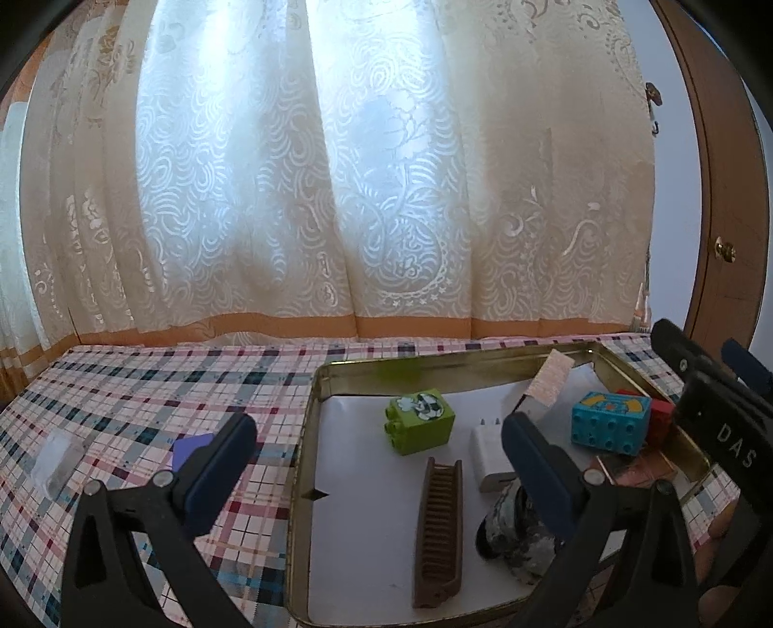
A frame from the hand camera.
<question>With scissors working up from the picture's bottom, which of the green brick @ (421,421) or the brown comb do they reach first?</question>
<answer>the brown comb</answer>
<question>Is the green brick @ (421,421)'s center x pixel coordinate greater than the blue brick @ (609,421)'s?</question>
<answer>no</answer>
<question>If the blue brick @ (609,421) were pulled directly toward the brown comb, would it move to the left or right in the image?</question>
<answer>left</answer>
